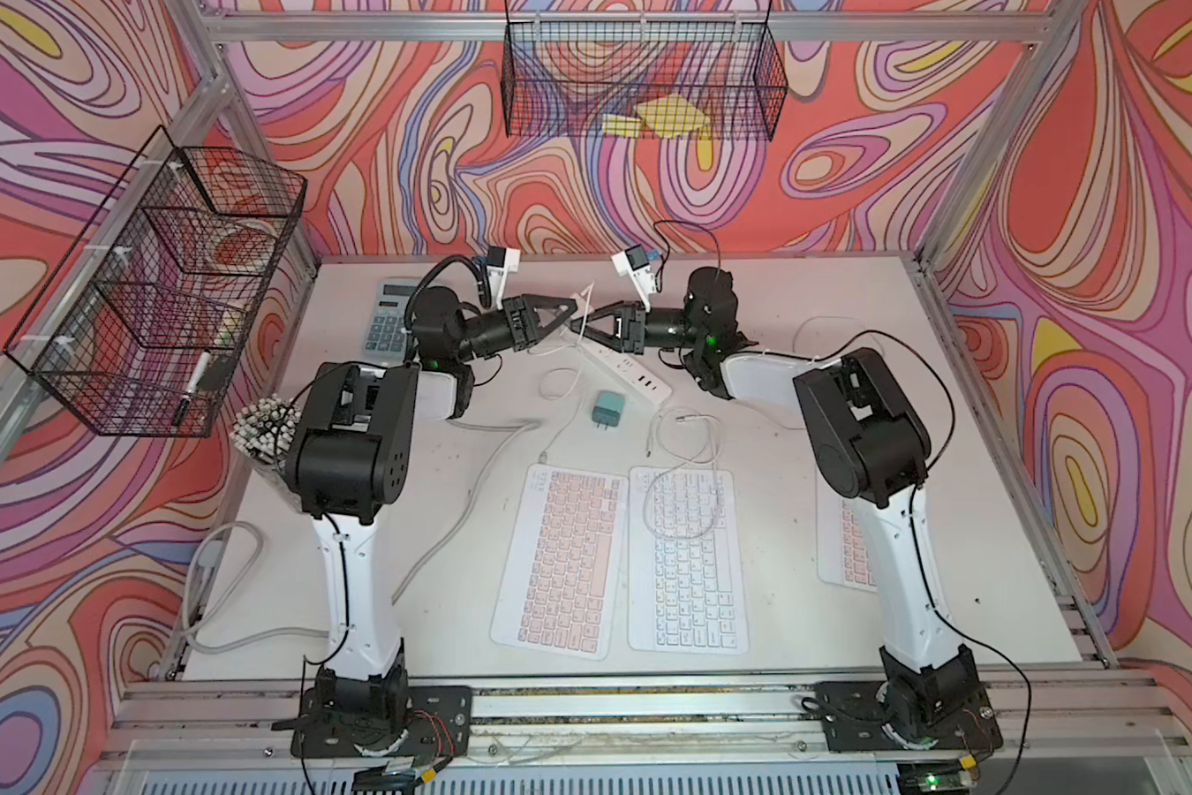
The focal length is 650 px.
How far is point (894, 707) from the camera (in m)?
0.679
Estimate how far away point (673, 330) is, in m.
0.882
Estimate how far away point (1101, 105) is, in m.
0.846
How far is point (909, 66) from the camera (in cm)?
98.7
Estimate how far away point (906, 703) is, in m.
0.657
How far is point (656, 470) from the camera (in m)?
0.950
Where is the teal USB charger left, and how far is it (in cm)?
(607, 408), 99.9 cm
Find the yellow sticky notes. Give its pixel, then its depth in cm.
(667, 116), 93.3 cm
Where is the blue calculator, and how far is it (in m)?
(392, 298), 1.144 m
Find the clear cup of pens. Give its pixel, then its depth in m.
(264, 430), 0.786 m
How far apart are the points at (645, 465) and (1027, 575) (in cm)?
53.8
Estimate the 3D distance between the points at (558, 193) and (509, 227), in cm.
12.1
